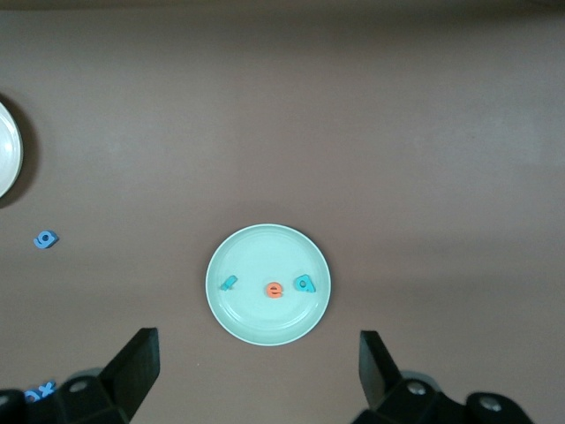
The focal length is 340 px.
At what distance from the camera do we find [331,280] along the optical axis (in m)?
0.562

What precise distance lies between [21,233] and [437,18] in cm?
75.8

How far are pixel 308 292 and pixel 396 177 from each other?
234mm

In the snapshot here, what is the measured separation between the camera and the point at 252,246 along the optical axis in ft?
1.819

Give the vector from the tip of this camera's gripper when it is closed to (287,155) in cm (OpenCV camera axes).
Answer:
(1.5, -15.1, 38.3)

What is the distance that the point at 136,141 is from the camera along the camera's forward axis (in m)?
0.549

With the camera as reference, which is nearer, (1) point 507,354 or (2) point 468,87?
(2) point 468,87

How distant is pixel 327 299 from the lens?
543 millimetres

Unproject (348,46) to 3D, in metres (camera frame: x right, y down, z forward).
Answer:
(0.099, -0.261, 0.530)

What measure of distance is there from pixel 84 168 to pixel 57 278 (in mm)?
194

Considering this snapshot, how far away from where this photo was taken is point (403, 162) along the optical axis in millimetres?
544

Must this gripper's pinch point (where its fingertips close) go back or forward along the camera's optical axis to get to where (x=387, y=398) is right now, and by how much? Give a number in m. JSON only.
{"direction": "back", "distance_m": 0.063}

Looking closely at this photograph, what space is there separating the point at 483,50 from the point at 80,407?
645mm

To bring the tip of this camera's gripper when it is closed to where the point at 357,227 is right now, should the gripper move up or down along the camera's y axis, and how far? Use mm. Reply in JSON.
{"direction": "up", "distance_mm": 37}

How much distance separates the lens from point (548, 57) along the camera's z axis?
0.526 meters

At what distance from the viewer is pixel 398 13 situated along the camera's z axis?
0.524 meters

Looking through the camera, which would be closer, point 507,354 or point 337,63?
point 337,63

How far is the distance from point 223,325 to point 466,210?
432mm

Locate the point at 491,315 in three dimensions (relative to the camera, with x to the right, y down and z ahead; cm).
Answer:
(34.3, 17.0, 56.2)

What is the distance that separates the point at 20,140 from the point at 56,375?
40.3 cm

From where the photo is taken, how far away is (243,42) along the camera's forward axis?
532 millimetres

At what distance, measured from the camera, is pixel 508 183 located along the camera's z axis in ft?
1.781

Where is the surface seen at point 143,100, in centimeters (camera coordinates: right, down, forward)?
(-22.6, -18.1, 54.3)

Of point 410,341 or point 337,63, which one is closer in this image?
point 337,63

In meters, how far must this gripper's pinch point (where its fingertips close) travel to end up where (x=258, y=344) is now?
0.416
